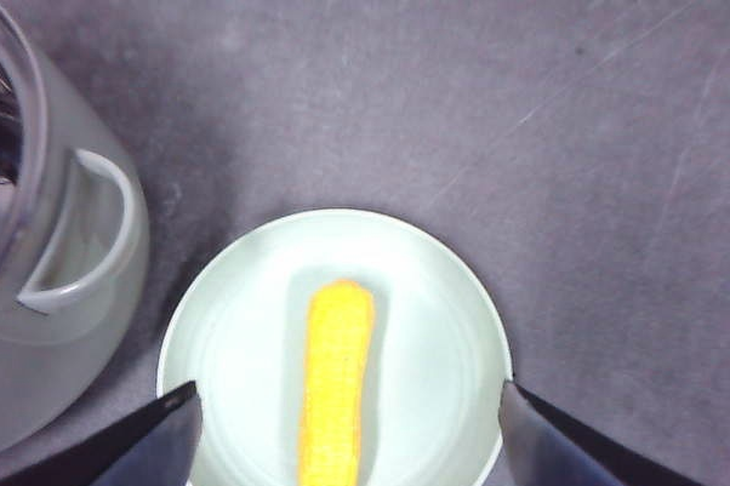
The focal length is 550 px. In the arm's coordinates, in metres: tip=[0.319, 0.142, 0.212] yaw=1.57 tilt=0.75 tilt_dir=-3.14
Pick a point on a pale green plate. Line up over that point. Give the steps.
Pale green plate: at (227, 309)
Where the gripper would land: (346, 453)
Offset right in the picture ≈ -0.074 m
Offset up in the picture ≈ 0.086 m
Picture right, in the arm's axes = (cos(yaw), sin(yaw)) = (cos(1.57), sin(1.57)) = (0.001, 1.000)
Picture up, in the arm's axes = (-sin(yaw), cos(yaw)) = (-1.000, 0.001)
Move = offset right · picture right + offset up · picture up = -0.074 · (0.001, 1.000) + 0.086 · (-1.000, 0.001) = (-0.086, -0.074) m
Target = tip + move = (0.319, 0.142) + (-0.086, -0.074) = (0.233, 0.068) m
Distance to move = √((-0.086)² + (-0.074)²) = 0.113 m
Already lined up (within 0.02 m)? 0.113 ≥ 0.02, so no
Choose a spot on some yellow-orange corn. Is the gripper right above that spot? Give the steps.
Yellow-orange corn: at (336, 401)
Where the gripper would land: (346, 453)
Offset right in the picture ≈ -0.005 m
Offset up in the picture ≈ 0.026 m
Picture right, in the arm's axes = (cos(yaw), sin(yaw)) = (cos(1.57), sin(1.57)) = (0.001, 1.000)
Picture up, in the arm's axes = (-sin(yaw), cos(yaw)) = (-1.000, 0.001)
Move = offset right · picture right + offset up · picture up = -0.005 · (0.001, 1.000) + 0.026 · (-1.000, 0.001) = (-0.026, -0.005) m
Target = tip + move = (0.319, 0.142) + (-0.026, -0.005) = (0.293, 0.137) m
Distance to move = √((-0.026)² + (-0.005)²) = 0.026 m
Lined up (within 0.02 m)? 0.026 ≥ 0.02, so no
